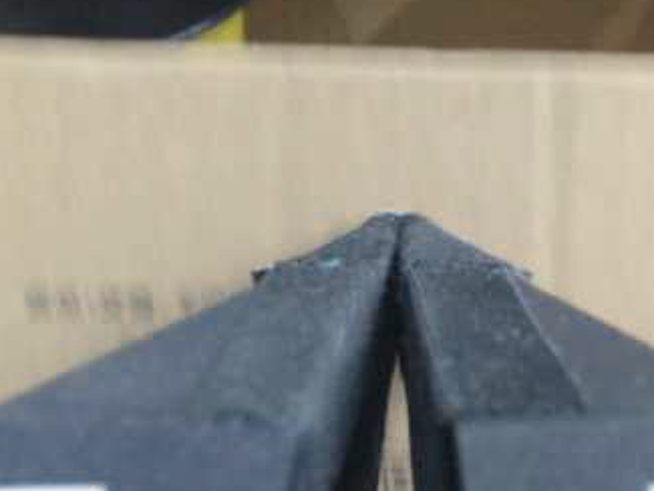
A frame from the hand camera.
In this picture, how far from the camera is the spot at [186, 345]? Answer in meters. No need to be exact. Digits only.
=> 0.10
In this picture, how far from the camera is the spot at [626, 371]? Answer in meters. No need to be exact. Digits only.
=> 0.09
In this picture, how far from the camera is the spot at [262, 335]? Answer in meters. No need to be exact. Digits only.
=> 0.10
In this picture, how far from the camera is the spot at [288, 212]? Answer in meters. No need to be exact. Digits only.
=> 0.15
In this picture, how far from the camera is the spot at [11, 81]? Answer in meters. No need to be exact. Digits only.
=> 0.15
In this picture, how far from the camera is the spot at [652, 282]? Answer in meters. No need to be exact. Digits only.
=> 0.15
